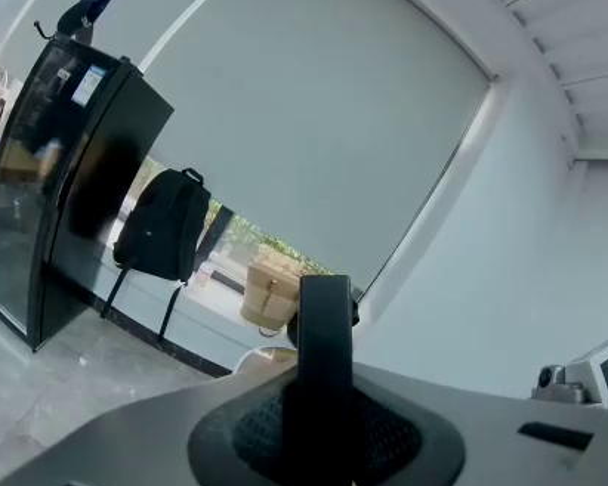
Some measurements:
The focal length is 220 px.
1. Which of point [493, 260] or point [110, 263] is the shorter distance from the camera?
point [110, 263]
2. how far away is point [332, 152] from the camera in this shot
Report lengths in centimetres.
117.5 cm
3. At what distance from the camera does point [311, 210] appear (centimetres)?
121.8 cm
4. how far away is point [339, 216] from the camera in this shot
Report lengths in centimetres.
124.5 cm
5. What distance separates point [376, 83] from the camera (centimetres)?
112.6 cm
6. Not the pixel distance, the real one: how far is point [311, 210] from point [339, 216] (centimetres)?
16.4 cm
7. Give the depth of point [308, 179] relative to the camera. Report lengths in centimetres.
118.5 cm
